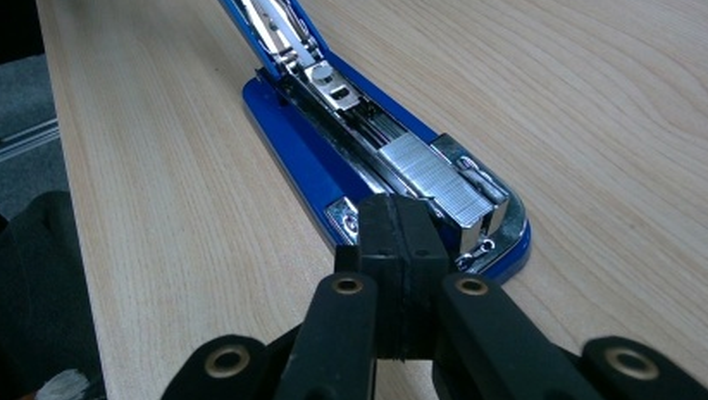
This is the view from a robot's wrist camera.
[request] how far apart pixel (398, 247) and pixel (548, 316)
[A] 3 centimeters [B] 7 centimeters
[reply] B
[request] Is pixel (398, 247) nearer to the camera than pixel (540, 169), or the other way round?
[A] pixel (398, 247) [B] pixel (540, 169)
[reply] A
[request] I want to know how far pixel (548, 316) is from the camera.
[A] 11 centimeters [B] 18 centimeters
[reply] A
[request] Given pixel (467, 306) and pixel (254, 269), return the one closer to the camera.
[A] pixel (467, 306) [B] pixel (254, 269)
[reply] A
[request] Depth ordering question: pixel (209, 199) in front of pixel (409, 21) relative to the camera?
[A] Yes [B] No
[reply] A
[request] I'd like to know the distance between pixel (467, 306) and pixel (209, 199).
[A] 7 centimeters [B] 12 centimeters
[reply] B
